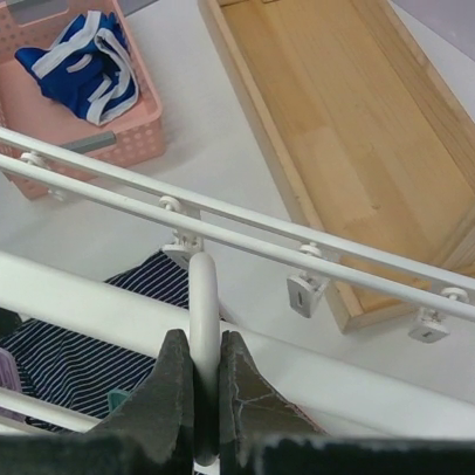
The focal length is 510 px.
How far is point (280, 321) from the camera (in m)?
0.562
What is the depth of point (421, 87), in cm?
65.8
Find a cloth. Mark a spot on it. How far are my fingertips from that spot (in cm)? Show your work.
Where the fingertips would meet: at (208, 339), depth ≈ 15.0 cm
Cloth: at (80, 70), depth ≈ 67.0 cm
Ahead = object depth - fingertip depth = 67.0 - 15.0 = 52.0 cm
Right of the fingertips ≈ -17.6 cm
Down from the fingertips ≈ -29.9 cm
Total distance = sqrt(ahead^2 + right^2 + down^2) = sqrt(52.0^2 + (-17.6)^2 + (-29.9)^2) = 62.5 cm
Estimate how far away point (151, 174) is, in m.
0.661
